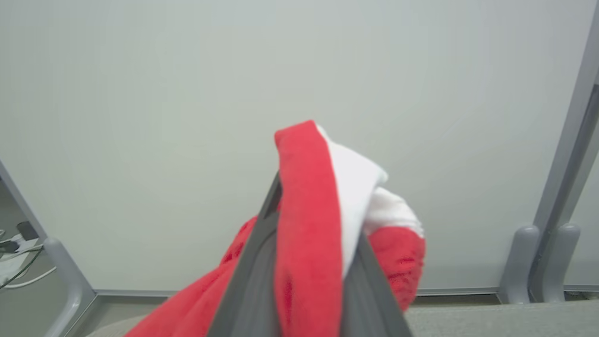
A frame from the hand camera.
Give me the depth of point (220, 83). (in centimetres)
43.2 centimetres.
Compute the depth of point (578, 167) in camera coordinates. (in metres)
0.432 metres.
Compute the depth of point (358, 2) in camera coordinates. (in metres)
0.354 metres.
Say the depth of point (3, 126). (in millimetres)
521 millimetres.
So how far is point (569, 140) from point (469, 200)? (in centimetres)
17.2 centimetres.
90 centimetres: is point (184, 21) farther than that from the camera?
No.
